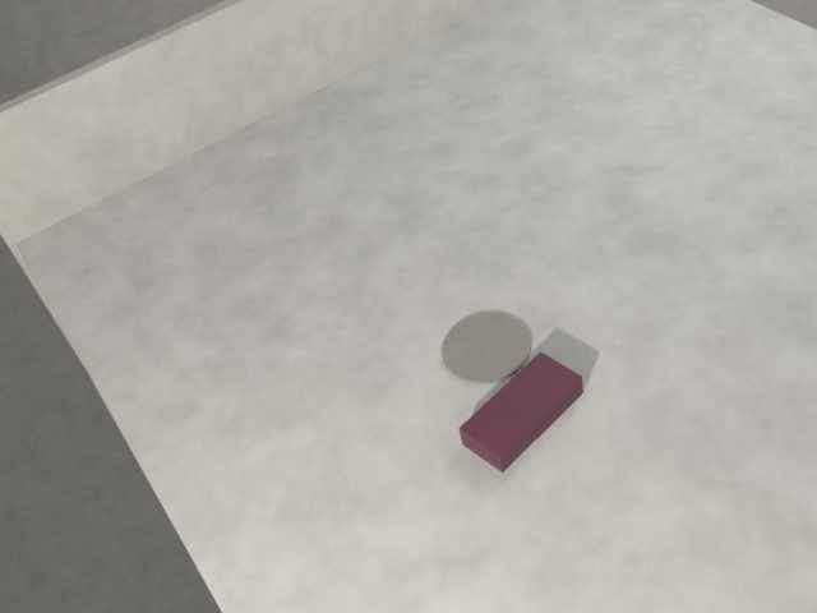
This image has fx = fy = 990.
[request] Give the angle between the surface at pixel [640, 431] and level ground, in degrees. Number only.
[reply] 0
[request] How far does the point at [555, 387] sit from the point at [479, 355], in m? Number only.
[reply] 0.113
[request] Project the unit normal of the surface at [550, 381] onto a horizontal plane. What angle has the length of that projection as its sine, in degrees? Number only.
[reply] 0
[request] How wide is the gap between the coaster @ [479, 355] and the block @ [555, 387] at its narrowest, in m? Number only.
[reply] 0.019
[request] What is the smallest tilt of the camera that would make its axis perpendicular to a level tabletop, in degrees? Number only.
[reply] 45
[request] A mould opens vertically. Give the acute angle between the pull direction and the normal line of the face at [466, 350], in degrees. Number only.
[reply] 0
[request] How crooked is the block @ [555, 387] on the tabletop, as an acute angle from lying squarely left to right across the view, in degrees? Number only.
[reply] 45
